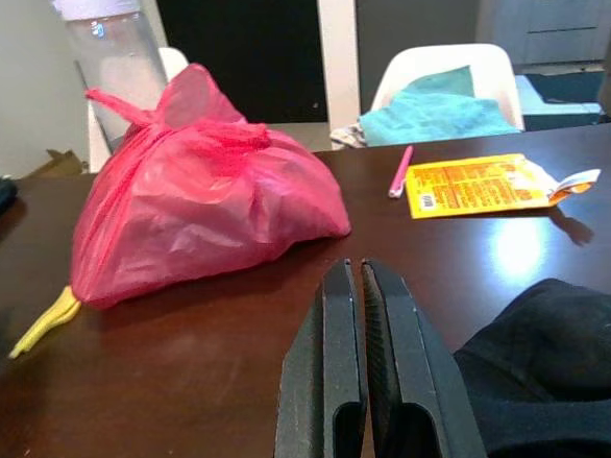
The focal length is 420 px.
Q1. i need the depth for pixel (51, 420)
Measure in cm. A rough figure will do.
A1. It's 25 centimeters away.

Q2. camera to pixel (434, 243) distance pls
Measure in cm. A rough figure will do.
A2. I'd say 34 centimeters.

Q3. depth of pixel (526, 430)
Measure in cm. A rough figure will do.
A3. Somewhere near 14 centimeters.

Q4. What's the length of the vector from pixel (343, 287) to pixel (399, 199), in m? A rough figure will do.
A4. Close to 0.33 meters.

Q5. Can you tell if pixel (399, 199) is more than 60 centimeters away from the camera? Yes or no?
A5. no

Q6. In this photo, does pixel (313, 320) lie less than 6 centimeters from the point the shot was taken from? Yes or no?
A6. no

